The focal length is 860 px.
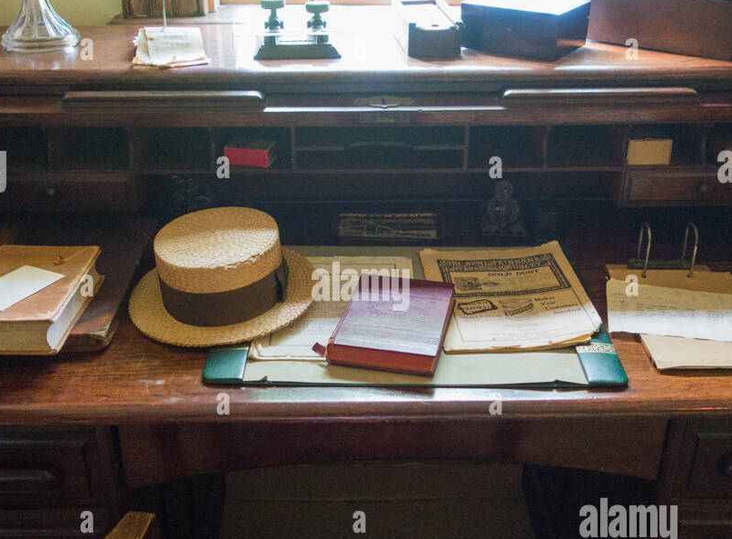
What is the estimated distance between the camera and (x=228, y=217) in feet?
4.77

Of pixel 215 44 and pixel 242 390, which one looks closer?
pixel 242 390

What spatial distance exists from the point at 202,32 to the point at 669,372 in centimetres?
110

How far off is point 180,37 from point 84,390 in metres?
0.73

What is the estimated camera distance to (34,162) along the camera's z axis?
1.58m

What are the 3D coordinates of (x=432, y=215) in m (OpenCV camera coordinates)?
(0.13, -0.11, 1.72)

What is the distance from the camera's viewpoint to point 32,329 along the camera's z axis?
126 cm

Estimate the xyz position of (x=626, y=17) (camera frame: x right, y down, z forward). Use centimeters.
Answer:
(48, -46, 161)

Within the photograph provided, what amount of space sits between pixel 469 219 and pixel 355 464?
0.86m

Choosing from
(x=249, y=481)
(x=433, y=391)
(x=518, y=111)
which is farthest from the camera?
(x=249, y=481)

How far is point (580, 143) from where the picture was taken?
5.32 ft

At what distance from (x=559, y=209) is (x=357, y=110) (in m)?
0.49

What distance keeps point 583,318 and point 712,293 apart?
271 mm

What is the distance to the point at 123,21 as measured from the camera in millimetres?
1824

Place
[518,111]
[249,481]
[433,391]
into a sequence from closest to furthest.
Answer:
[433,391] → [518,111] → [249,481]

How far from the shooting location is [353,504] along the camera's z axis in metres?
2.20

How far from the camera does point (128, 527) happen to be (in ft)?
3.43

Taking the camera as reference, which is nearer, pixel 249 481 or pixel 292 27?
pixel 292 27

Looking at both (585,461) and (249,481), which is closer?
(585,461)

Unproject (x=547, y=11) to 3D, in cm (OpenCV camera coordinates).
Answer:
(31, -44, 152)

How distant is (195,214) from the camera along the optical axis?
147cm

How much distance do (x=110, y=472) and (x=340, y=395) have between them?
379 mm

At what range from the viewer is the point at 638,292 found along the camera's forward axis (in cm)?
148
